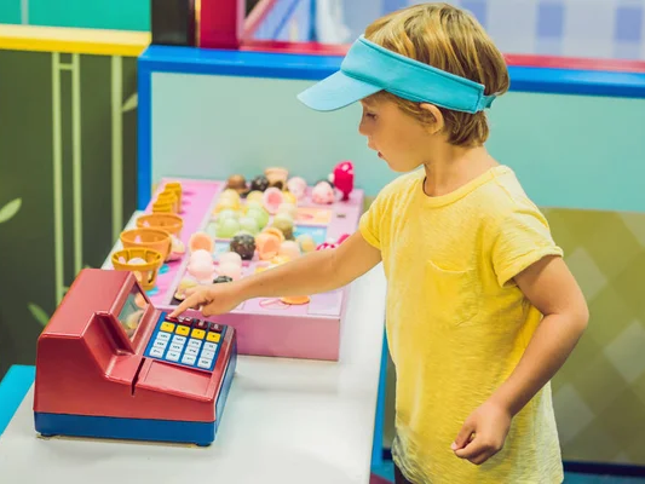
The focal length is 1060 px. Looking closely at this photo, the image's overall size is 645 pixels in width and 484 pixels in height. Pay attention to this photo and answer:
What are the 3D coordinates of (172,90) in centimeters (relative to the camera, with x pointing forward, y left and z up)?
(204, 29, 29)

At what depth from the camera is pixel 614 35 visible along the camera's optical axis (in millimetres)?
3385

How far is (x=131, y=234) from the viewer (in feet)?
5.52

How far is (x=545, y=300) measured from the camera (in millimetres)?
1180

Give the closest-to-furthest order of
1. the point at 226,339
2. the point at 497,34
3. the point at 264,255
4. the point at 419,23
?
the point at 419,23 < the point at 226,339 < the point at 264,255 < the point at 497,34

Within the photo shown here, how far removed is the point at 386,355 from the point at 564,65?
694mm

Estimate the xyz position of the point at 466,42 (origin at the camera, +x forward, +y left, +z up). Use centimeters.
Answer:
(119, -16, 22)

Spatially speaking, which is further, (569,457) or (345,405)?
(569,457)

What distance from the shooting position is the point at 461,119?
1235mm

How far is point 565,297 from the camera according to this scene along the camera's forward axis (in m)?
1.17

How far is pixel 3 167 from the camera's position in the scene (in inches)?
89.8

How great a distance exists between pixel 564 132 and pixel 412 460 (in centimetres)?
87

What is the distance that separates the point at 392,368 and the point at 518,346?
1.02 metres

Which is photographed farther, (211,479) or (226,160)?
(226,160)

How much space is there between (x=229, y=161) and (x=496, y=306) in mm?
949

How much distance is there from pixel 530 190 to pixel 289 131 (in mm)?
485

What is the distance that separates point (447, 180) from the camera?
1.28 m

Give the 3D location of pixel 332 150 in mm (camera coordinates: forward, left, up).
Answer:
(2057, -19, 177)

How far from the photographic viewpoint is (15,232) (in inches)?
92.1

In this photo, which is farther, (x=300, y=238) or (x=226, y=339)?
(x=300, y=238)

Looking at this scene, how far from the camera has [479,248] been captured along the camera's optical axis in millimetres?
1233

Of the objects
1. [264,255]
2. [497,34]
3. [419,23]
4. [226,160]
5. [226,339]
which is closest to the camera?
[419,23]

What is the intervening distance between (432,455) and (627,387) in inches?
41.3
